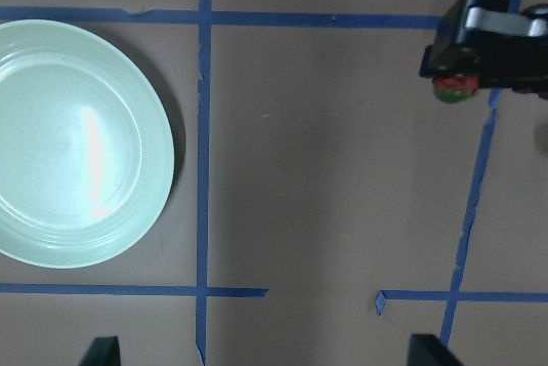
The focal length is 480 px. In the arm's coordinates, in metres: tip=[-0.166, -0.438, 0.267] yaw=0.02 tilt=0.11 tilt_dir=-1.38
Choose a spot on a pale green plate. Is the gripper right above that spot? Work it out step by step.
Pale green plate: pixel (48, 134)
Going straight down, the gripper lands at: (242, 178)
Error right in the image ≈ -0.161 m
Error up in the image ≈ 0.041 m
Image right, in the arm's axes = (cos(yaw), sin(yaw)) = (cos(0.02), sin(0.02)) = (1.000, 0.020)
Image up, in the arm's axes = (-sin(yaw), cos(yaw)) = (-0.020, 1.000)
Move = error right × image right + error up × image up = -0.161 × (1.000, 0.020) + 0.041 × (-0.020, 1.000) = (-0.162, 0.038) m
New position = tip + move = (-0.166, -0.438) + (-0.162, 0.038) = (-0.328, -0.400) m
Distance to move = √((-0.162)² + 0.038²) = 0.166 m
Lined up (within 0.02 m)? 0.166 ≥ 0.02, so no
